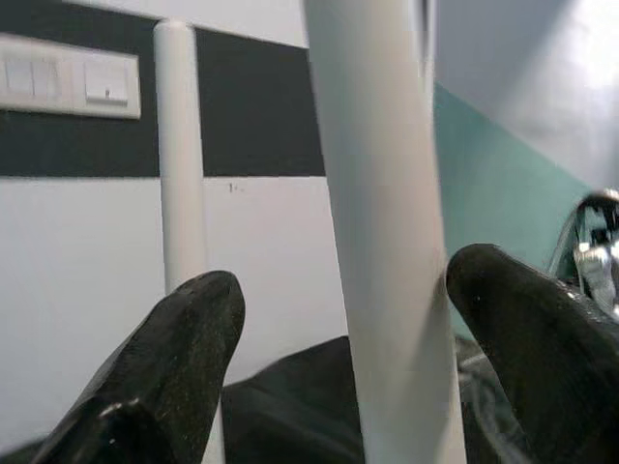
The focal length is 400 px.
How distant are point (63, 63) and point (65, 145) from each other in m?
0.094

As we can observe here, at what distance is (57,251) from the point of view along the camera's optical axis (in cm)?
46.8

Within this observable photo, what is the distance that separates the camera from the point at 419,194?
0.096 meters

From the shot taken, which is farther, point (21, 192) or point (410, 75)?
point (21, 192)

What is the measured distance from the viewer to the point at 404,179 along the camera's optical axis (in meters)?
0.094

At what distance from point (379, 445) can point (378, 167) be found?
0.071m

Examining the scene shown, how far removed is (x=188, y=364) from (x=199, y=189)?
10.3 cm

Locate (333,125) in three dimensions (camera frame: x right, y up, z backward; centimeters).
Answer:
(0.5, 2.6, -9.7)

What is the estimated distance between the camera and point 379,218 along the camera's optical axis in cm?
9.4

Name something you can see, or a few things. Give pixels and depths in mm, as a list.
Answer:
- leg (377,194): 94 mm

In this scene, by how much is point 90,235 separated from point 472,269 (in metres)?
0.503

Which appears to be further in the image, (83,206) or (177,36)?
(83,206)

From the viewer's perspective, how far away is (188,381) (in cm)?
6.8

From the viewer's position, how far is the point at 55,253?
0.468 meters

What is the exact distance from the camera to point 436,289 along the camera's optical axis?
0.323ft

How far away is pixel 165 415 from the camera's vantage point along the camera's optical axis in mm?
60

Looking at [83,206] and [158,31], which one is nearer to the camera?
[158,31]

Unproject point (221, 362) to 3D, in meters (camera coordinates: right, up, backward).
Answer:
(-0.020, -0.028, -0.085)
